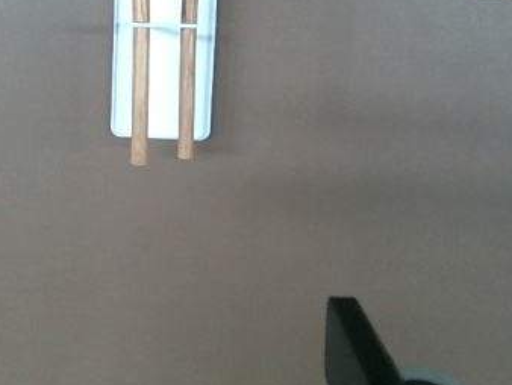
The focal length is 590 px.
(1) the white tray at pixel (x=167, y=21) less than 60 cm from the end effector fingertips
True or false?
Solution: True.
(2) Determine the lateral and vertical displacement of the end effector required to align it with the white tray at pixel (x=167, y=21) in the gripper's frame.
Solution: Left 1.3 cm, up 10.9 cm.
